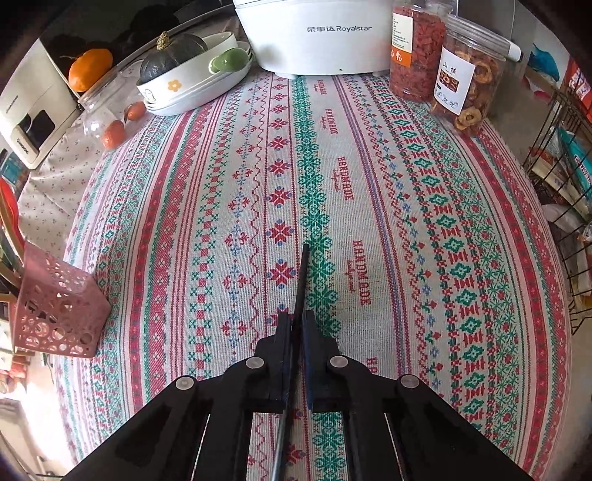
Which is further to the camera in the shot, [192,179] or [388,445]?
[192,179]

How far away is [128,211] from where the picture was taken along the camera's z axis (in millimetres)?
186

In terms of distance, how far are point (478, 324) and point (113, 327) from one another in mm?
278

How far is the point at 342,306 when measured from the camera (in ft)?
0.41

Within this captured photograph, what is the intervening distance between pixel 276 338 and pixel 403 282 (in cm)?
7.9

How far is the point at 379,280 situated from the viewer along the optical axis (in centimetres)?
12.7

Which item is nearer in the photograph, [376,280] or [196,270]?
[376,280]

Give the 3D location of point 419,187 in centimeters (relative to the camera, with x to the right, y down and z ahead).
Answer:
(8.8, -5.2, 14.2)

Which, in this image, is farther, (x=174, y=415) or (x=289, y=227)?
(x=289, y=227)

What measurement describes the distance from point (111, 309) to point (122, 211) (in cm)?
10.5

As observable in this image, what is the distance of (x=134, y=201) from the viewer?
0.19 metres

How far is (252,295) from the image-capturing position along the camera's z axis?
13.7 cm

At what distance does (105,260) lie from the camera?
171 millimetres

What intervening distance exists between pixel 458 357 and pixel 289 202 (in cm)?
15.0

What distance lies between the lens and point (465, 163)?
0.465 feet

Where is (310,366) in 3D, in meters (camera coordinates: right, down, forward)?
(0.005, 0.040, 0.080)

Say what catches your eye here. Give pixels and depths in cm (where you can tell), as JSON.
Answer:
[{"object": "black chopstick", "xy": [302, 273], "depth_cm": 13.4}, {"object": "wire rack", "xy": [566, 184]}, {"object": "patterned tablecloth", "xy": [407, 221], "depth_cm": 13.5}, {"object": "white Royalstar pot", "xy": [318, 33]}, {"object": "green squash", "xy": [166, 57]}]

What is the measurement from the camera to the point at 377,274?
12.8 cm
